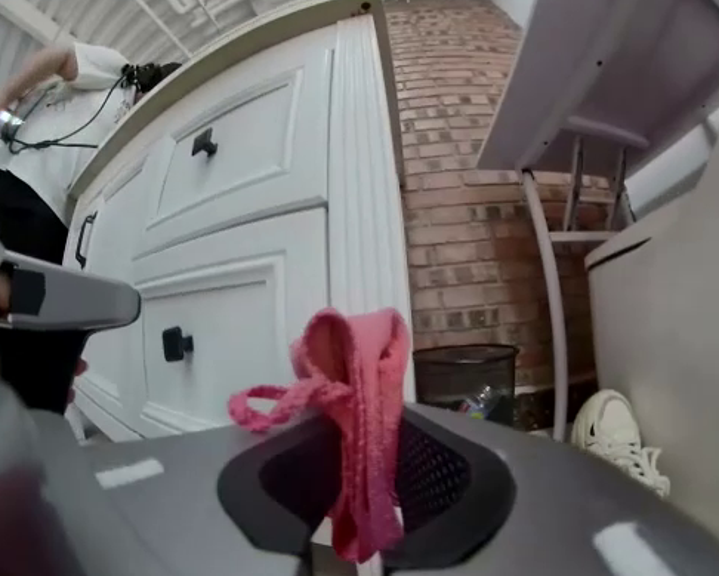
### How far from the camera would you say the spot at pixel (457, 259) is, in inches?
I'd estimate 23.6 in.

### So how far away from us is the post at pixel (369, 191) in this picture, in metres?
The post at pixel (369, 191) sits about 0.150 m away.

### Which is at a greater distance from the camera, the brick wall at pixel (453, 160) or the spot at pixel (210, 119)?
I'd go with the brick wall at pixel (453, 160).

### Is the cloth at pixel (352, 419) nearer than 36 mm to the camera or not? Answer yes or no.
No.

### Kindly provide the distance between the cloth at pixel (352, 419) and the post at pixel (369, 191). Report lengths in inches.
Roughly 5.5 in in a straight line.

